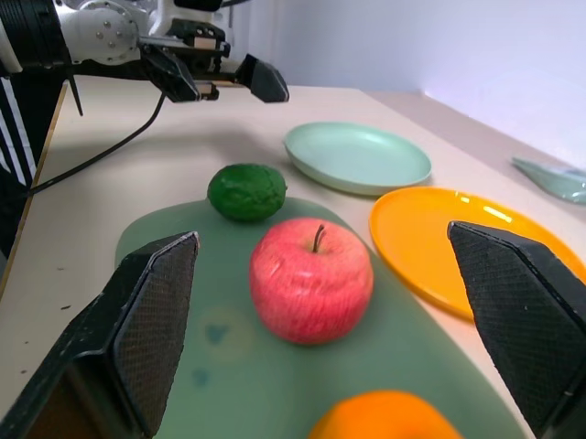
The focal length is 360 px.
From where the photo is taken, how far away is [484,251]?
8.4 centimetres

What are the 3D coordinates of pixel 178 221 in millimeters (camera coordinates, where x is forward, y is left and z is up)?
(320, 98, -3)

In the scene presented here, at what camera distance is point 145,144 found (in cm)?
44.0

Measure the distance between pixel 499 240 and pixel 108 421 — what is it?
8.5 cm

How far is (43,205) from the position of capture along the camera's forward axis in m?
0.32

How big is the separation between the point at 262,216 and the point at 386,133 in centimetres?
29.4

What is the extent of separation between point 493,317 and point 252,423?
147mm

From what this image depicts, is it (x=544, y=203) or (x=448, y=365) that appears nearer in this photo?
(x=448, y=365)

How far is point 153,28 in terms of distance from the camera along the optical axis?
0.30 metres

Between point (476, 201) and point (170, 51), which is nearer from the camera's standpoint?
point (170, 51)

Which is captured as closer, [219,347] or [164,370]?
[164,370]

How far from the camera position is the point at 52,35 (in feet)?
0.97

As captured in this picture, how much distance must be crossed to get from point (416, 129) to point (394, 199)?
30.1 centimetres

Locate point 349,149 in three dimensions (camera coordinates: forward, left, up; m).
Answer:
(0.515, -0.086, 0.099)

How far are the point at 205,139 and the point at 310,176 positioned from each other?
156 millimetres

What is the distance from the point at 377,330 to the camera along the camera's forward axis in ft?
0.81

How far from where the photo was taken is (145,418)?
64 millimetres

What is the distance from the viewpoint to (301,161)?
1.375 ft

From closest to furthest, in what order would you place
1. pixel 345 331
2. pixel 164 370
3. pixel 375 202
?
pixel 164 370 → pixel 345 331 → pixel 375 202

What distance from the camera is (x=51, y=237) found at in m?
0.28

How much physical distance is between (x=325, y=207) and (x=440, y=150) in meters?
0.29

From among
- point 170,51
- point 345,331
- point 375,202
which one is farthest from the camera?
point 375,202

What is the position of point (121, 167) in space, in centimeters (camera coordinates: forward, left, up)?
(38.5, 18.0, 5.5)
